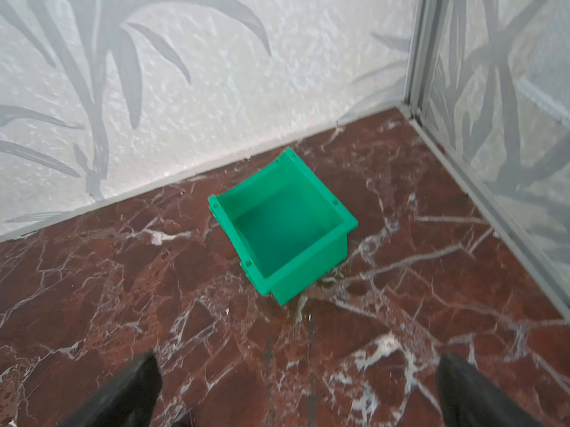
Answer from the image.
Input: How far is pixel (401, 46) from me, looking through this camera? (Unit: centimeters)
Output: 45.0 centimeters
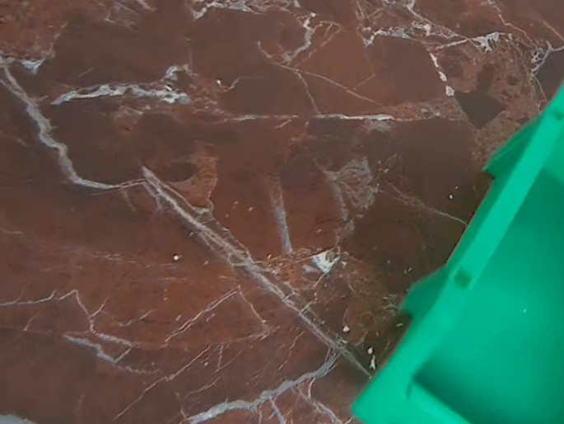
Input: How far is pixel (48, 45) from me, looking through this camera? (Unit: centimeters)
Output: 30.4 centimeters
